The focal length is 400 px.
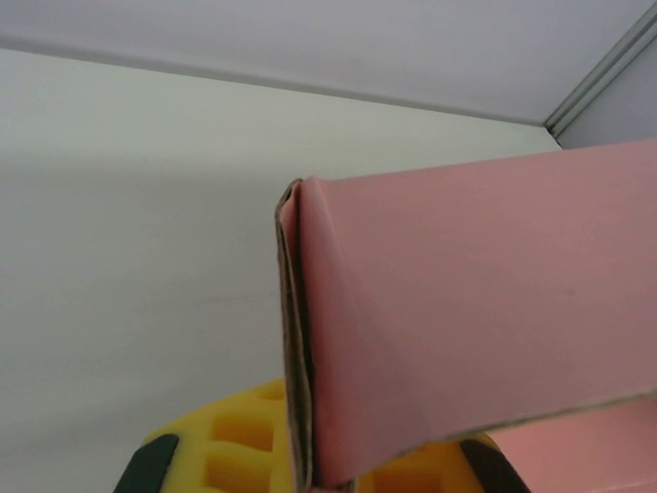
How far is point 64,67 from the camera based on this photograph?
38.3 centimetres

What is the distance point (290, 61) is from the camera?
19.28 inches

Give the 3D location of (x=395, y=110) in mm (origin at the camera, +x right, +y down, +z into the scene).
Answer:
(99, -190, 561)

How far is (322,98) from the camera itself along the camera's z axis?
51.3 cm

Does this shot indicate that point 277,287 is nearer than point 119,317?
No

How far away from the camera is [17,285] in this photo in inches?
9.97

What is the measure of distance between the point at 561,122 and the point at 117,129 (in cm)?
71.7

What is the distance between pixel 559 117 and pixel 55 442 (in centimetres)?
82.8

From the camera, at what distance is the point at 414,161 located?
500mm

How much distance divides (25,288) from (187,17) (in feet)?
1.013

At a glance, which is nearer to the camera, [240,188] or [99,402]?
[99,402]

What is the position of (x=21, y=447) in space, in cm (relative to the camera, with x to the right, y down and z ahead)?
(-15.8, 10.4, 20.7)

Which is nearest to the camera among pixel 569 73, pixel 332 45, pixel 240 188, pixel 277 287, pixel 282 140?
pixel 277 287

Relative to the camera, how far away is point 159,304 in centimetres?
27.9

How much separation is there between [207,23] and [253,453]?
46.3cm

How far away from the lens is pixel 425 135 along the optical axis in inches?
21.72

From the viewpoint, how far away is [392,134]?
522 millimetres
